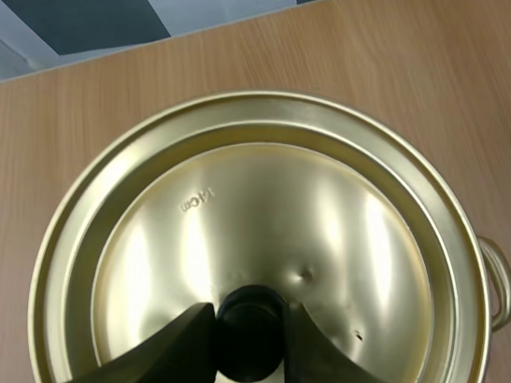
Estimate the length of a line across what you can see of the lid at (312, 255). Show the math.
Physical size ≈ 16.9 cm
Endpoints: (50, 228), (483, 274)
Size in the image = √((483 − 50)² + (274 − 228)²) = 435 px
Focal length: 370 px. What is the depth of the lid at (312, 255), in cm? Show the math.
Distance from the camera = focal length × physical size / size in the image = 370 × 16.9 / 435 = 14.4 cm
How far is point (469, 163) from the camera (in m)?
0.281
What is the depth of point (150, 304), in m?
0.152
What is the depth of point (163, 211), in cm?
15.4
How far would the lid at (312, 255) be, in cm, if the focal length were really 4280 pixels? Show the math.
Distance from the camera = focal length × physical size / size in the image = 4280 × 16.9 / 435 = 166.3 cm
